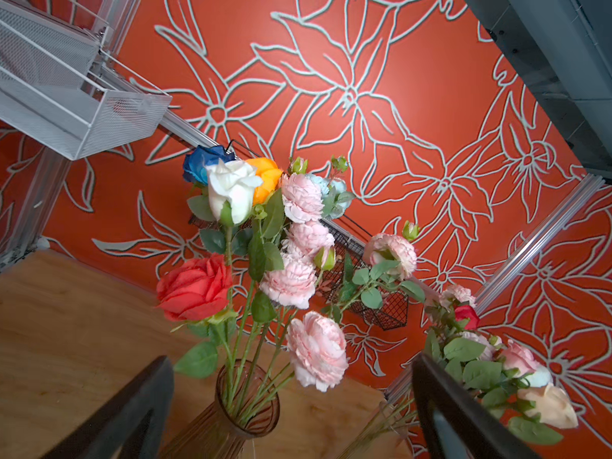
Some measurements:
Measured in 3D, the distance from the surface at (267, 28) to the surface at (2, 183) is 562 millimeters.
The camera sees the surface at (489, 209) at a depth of 797 millimeters.
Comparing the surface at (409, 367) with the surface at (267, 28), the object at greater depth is the surface at (409, 367).
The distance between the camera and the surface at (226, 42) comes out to 501 millimeters.
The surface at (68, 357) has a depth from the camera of 429 millimeters.
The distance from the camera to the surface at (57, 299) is 487 millimeters.
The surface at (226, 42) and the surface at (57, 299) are 590 millimeters apart.
